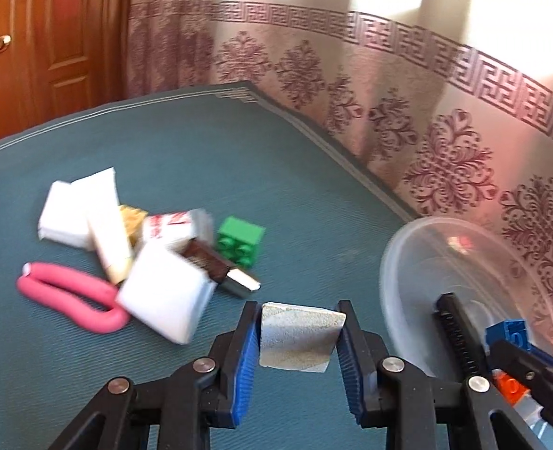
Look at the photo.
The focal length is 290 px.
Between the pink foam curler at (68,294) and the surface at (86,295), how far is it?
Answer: 1.5 cm
